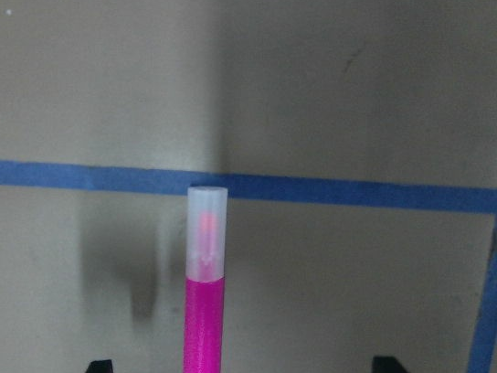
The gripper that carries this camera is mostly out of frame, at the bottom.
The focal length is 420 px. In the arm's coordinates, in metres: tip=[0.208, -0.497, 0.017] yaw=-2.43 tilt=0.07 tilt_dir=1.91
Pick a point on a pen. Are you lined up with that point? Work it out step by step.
Pen: pixel (205, 360)
Going straight down, the gripper lands at: (236, 335)
Offset right in the image: about -0.013 m
Offset up in the image: about 0.000 m
Image right, in the arm's axes = (cos(yaw), sin(yaw)) = (cos(-2.43), sin(-2.43)) = (-0.757, -0.653)
Image up, in the arm's axes = (-sin(yaw), cos(yaw)) = (0.653, -0.757)
Move = offset right * image right + offset up * image up = -0.013 * (-0.757, -0.653) + 0.000 * (0.653, -0.757) = (0.010, 0.008) m
New position = tip + move = (0.208, -0.497) + (0.010, 0.008) = (0.218, -0.489) m
Distance to move = sqrt(0.010^2 + 0.008^2) = 0.013 m
Lined up (within 0.02 m)? 0.013 < 0.02, so yes
